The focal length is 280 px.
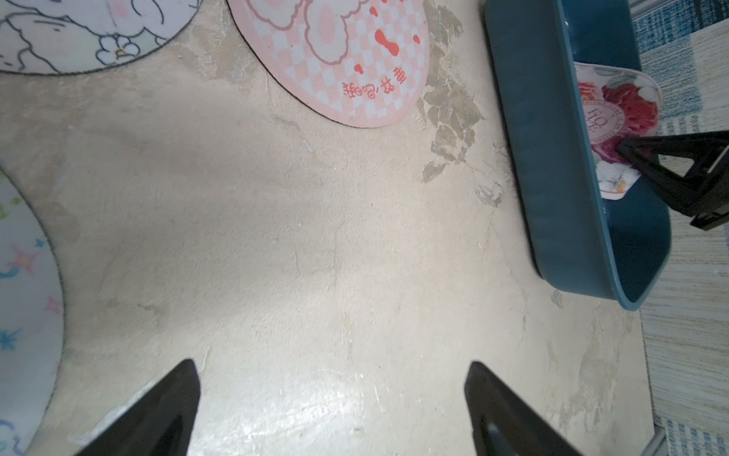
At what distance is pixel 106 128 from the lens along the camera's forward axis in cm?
11.5

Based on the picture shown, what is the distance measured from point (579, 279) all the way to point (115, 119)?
0.374 meters

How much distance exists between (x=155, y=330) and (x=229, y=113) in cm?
10.7

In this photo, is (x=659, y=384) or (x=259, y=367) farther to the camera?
(x=659, y=384)

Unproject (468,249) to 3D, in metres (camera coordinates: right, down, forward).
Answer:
(0.092, 0.018, 0.266)

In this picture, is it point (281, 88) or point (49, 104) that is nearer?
point (49, 104)

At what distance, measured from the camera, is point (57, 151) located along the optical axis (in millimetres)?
105

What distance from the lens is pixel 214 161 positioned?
0.464ft

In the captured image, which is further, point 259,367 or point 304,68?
point 304,68

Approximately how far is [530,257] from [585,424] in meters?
0.215

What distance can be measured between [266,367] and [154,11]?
0.178m

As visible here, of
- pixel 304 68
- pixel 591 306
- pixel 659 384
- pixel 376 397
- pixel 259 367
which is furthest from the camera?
pixel 659 384

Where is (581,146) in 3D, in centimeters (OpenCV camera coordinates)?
(18.8, -6.7, 26.4)

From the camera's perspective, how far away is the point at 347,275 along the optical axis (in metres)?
0.187

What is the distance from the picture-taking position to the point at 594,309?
42.8cm

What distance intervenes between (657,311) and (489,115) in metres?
0.537

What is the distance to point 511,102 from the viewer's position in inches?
11.87

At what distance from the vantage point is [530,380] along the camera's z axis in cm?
31.3

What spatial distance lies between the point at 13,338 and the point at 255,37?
0.553 ft

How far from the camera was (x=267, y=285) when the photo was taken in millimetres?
155

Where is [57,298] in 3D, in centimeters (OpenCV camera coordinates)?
(-12.2, 2.6, 10.3)

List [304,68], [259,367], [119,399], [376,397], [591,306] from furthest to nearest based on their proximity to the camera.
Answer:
[591,306], [376,397], [304,68], [259,367], [119,399]

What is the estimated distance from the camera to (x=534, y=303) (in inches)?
13.00
